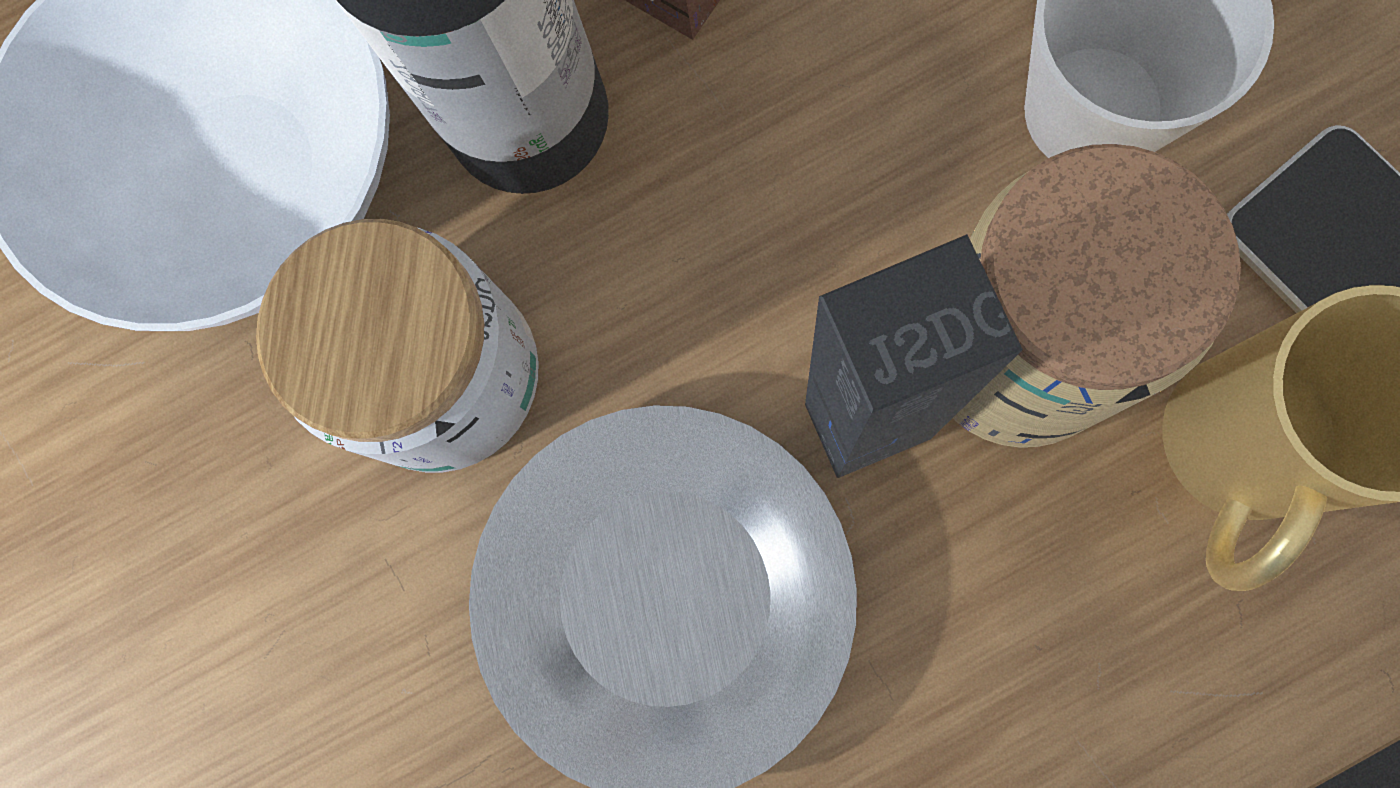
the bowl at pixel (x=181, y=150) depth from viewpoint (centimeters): 52.4
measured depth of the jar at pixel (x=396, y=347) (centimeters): 40.4
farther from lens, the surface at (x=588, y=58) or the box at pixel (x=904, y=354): surface at (x=588, y=58)
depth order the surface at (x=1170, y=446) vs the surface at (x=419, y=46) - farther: surface at (x=1170, y=446)
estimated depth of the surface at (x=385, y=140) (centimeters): 46.7
